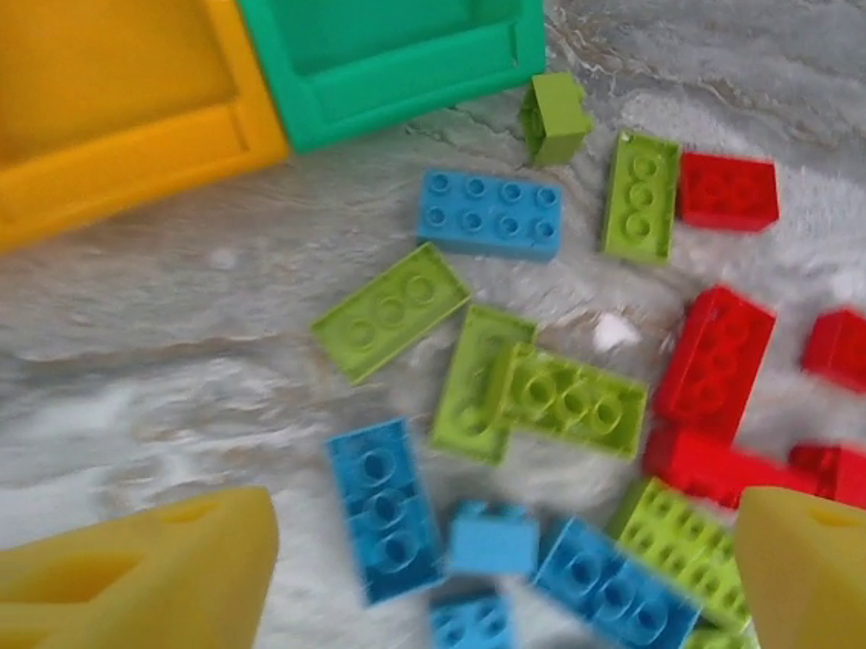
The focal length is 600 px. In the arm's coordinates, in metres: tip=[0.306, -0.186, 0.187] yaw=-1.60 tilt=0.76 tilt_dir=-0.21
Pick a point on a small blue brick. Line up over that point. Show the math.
Small blue brick: at (492, 539)
Where the gripper would land: (439, 496)
Gap right in the image ≈ 0.018 m
Gap up in the image ≈ -0.014 m
Image right, in the arm's axes = (cos(yaw), sin(yaw)) = (cos(-1.60), sin(-1.60)) = (-0.029, -1.000)
Image up, in the arm's axes = (-sin(yaw), cos(yaw)) = (1.000, -0.029)
Move = gap right × image right + gap up × image up = 0.018 × (-0.029, -1.000) + (-0.014) × (1.000, -0.029) = (-0.015, -0.018) m
Target = tip + move = (0.306, -0.186) + (-0.015, -0.018) = (0.291, -0.204) m
Length of the move = √((-0.015)² + (-0.018)²) = 0.023 m
Lined up to begin with (within 0.02 m)? 0.023 ≥ 0.02, so no
